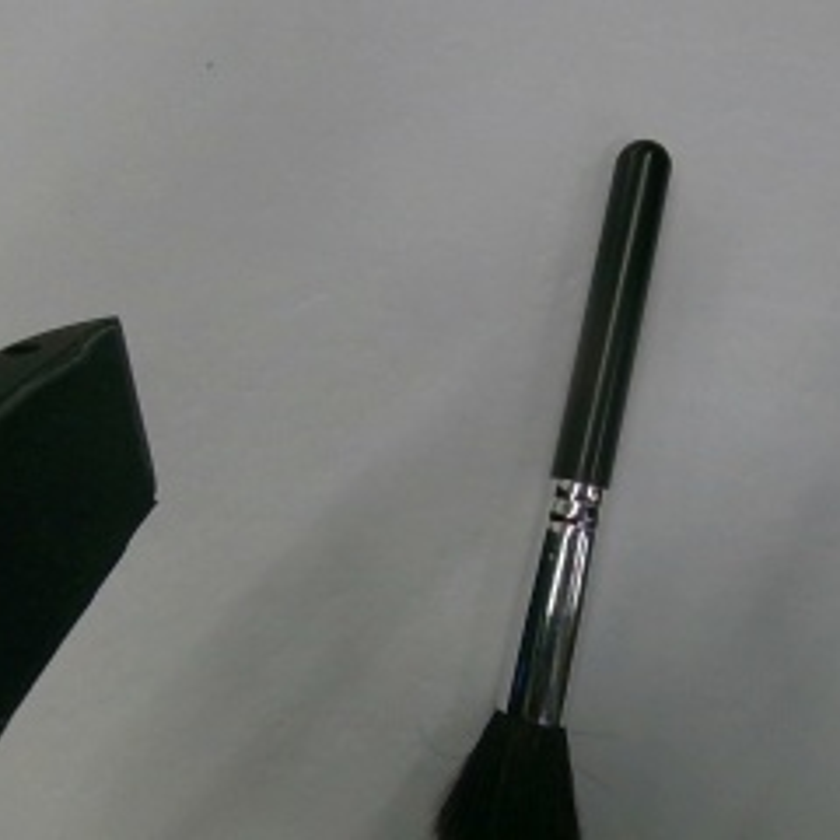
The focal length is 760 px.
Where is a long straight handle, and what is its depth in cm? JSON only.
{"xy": [642, 166], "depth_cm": 15.9}
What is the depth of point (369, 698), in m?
0.153
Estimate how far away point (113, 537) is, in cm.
8.4
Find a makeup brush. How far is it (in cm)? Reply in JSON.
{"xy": [509, 803], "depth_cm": 14.0}
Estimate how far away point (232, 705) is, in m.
0.153
